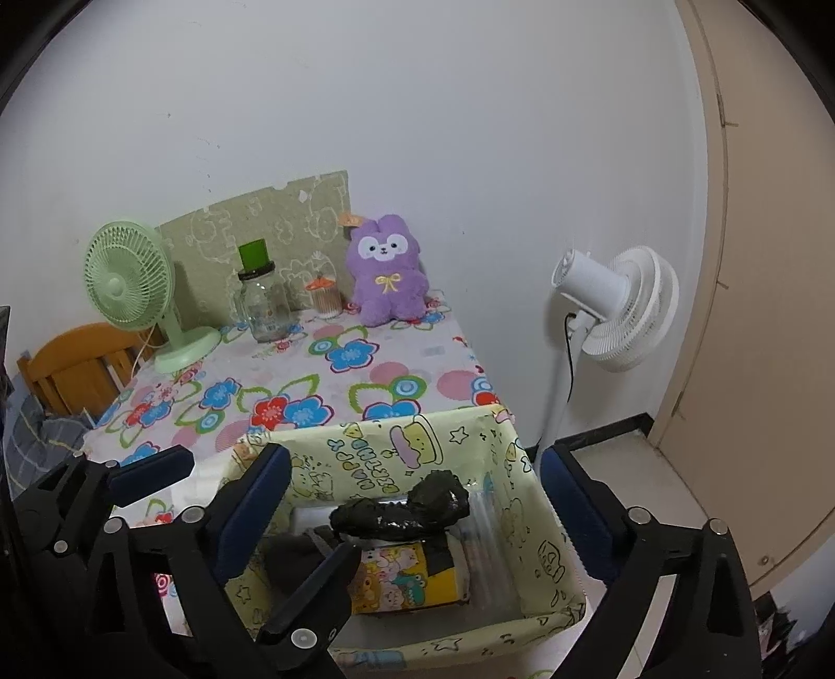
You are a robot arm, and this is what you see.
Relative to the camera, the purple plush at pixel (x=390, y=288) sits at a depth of 54.1 cm.
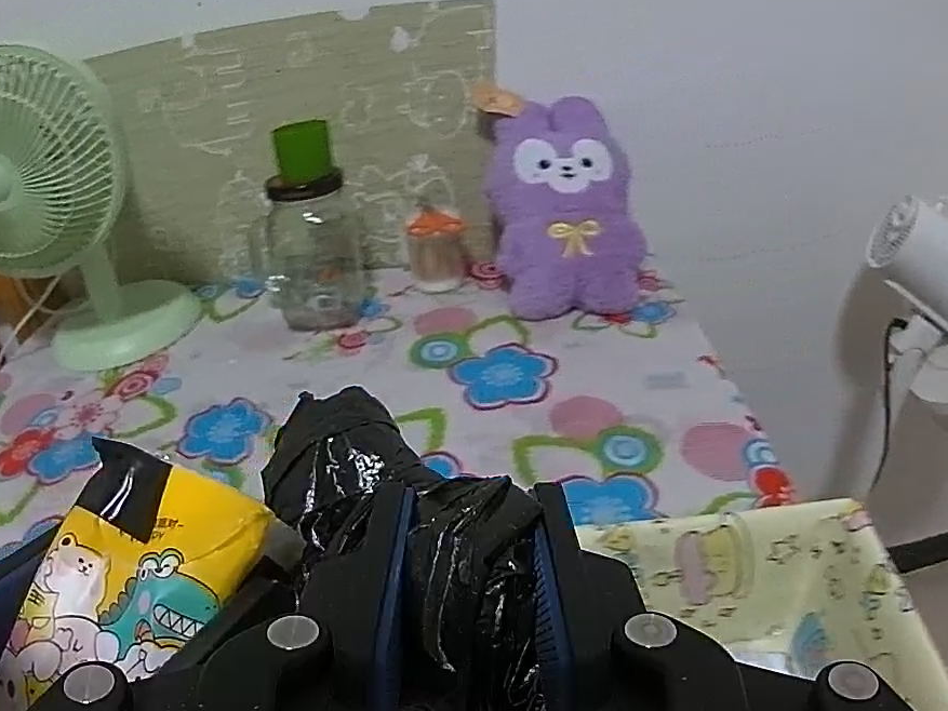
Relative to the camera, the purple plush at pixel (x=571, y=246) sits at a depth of 57.2 cm.
